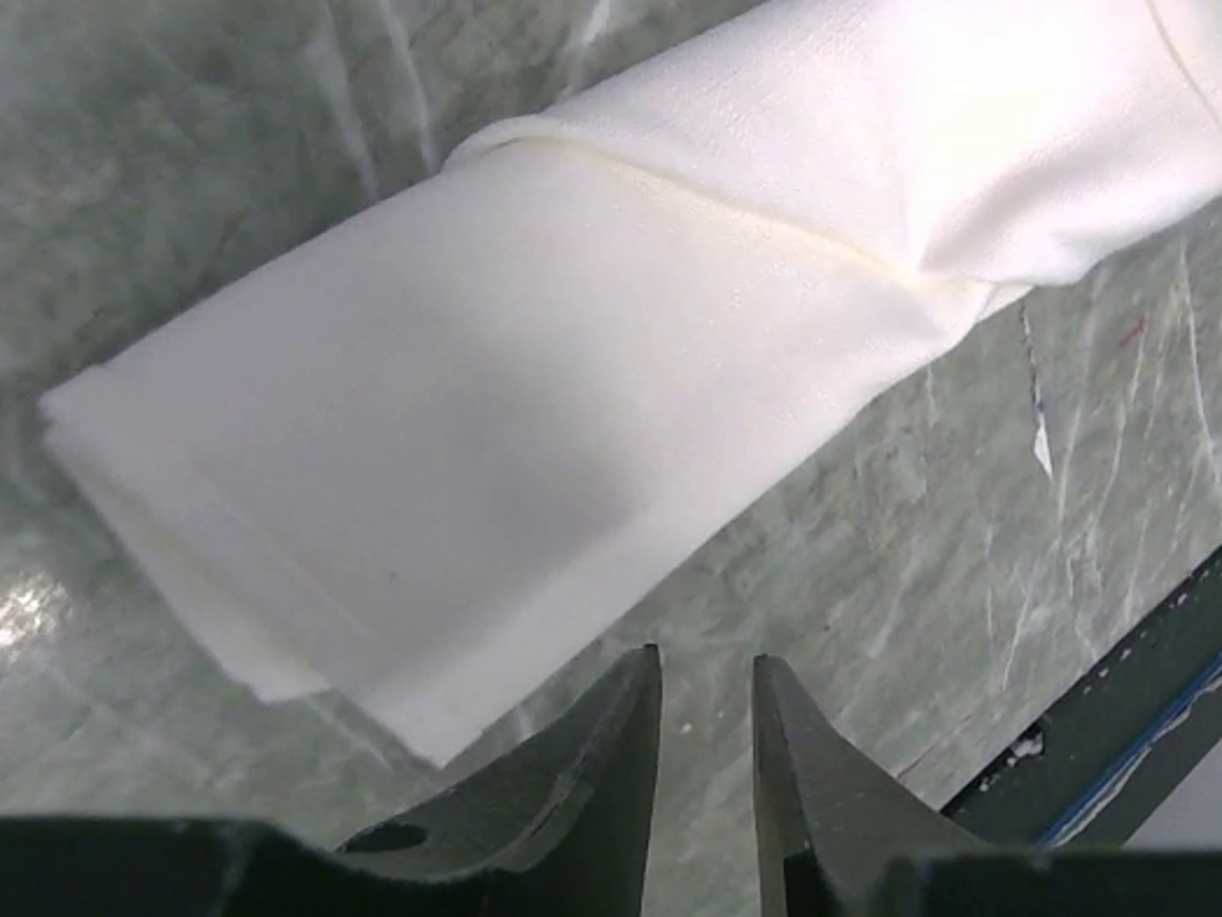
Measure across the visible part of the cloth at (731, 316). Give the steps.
Physical span ≈ 8.5 cm
Edges: (574, 98), (822, 442)
Apparent span = sqrt((822 - 574)^2 + (442 - 98)^2) = 424 px
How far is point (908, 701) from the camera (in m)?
0.306
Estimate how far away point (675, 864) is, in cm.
27.0
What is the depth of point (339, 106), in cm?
15.4
